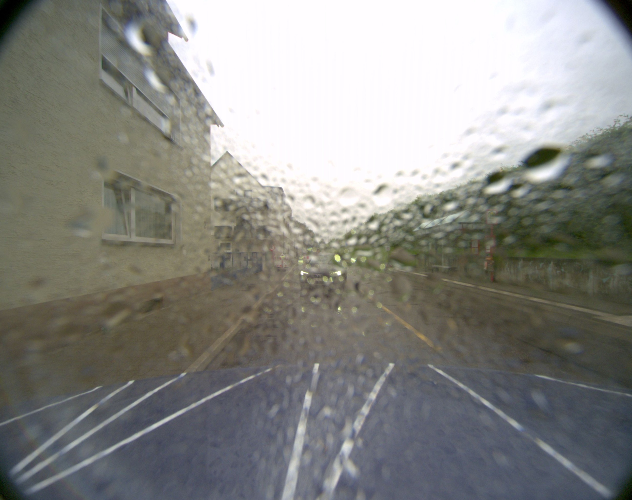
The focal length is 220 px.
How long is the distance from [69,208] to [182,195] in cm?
330

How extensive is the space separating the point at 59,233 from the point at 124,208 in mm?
1629

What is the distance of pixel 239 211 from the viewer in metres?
23.2

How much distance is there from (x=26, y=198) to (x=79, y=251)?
981 mm

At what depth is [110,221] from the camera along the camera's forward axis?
189 inches

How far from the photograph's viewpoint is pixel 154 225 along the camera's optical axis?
20.1ft

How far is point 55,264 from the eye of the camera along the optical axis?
3.29 metres

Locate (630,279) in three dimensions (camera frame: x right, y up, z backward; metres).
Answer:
(7.41, -0.63, -5.24)

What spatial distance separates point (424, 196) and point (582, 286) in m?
13.9

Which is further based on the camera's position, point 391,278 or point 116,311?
point 391,278

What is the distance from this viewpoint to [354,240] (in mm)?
46971

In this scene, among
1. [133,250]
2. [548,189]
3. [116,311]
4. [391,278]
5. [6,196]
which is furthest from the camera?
[391,278]

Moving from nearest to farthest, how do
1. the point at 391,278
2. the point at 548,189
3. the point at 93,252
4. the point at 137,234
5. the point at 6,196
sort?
1. the point at 6,196
2. the point at 93,252
3. the point at 137,234
4. the point at 548,189
5. the point at 391,278

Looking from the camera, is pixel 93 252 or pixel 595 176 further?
pixel 595 176

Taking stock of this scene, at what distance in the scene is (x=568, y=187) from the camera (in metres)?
8.07

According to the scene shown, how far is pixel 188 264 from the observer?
6.88 meters

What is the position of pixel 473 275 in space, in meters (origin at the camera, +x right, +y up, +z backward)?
(7.83, -1.15, -11.09)

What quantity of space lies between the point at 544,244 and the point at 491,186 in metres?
3.59

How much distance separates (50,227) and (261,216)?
21747 millimetres

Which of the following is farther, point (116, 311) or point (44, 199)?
point (116, 311)

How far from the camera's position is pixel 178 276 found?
6.38 m

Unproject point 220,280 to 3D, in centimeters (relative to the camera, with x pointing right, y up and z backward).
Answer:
(-416, -123, -959)

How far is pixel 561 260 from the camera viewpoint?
728 centimetres
